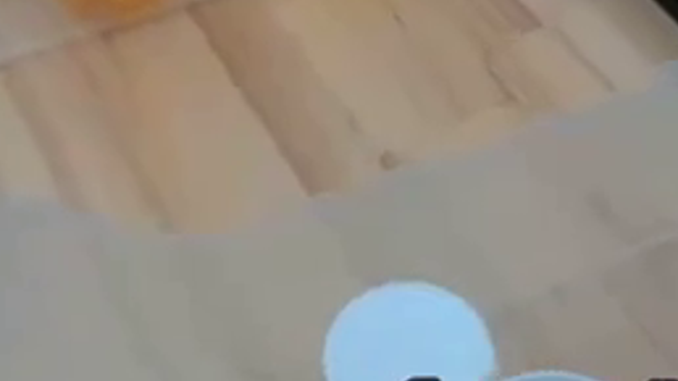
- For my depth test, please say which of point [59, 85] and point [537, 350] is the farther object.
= point [59, 85]
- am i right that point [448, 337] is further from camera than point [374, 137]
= No
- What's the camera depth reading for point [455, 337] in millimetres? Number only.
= 133
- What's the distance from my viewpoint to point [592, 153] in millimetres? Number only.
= 237
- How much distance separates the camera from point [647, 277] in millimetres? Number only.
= 210
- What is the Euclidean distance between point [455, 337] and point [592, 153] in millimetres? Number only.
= 121
